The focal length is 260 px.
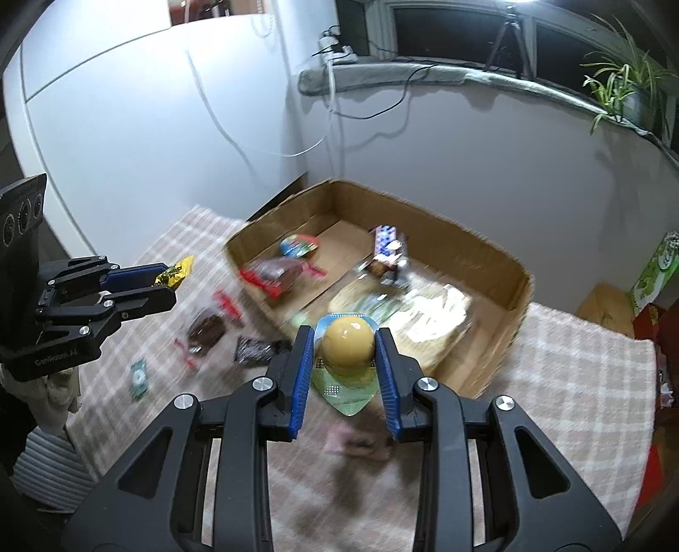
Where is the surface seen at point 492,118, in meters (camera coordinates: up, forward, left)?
(0.320, 0.423, -0.321)

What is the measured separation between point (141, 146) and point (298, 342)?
48.5 cm

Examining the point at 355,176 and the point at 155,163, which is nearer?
the point at 155,163

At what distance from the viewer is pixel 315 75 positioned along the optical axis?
0.536 meters

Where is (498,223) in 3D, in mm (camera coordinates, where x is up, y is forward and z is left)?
(114, 579, -404)

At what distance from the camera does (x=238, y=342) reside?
0.233 m

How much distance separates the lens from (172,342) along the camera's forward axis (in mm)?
250

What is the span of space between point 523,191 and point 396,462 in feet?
1.985

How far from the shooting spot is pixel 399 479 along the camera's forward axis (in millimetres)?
143

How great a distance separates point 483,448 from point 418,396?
31mm

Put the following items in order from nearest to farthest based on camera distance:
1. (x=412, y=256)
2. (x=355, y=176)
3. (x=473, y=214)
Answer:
1. (x=412, y=256)
2. (x=473, y=214)
3. (x=355, y=176)

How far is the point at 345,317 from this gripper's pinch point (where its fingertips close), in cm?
1.5

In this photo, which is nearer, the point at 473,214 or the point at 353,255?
the point at 353,255

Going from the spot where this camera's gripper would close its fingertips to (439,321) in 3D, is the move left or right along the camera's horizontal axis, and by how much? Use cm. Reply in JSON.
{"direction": "right", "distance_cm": 7.3}

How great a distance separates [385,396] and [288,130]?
29.23 inches

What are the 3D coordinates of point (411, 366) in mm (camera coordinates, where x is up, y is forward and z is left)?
(-37, 91, -26)

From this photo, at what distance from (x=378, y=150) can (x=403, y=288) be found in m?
0.527

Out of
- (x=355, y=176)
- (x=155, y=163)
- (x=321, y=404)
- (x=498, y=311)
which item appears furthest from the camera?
(x=355, y=176)

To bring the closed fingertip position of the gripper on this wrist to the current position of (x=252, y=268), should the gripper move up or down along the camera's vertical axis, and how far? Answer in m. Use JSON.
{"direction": "up", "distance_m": 0.037}

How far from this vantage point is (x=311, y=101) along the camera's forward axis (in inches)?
23.90

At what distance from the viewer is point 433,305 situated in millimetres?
197

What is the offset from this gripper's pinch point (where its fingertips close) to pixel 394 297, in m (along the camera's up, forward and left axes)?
(0.013, 0.080, -0.042)

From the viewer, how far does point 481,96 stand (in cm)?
40.3

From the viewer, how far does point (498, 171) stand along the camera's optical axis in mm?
495

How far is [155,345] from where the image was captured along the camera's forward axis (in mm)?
247

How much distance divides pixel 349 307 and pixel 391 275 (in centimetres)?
4.3

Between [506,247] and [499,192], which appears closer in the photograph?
[499,192]
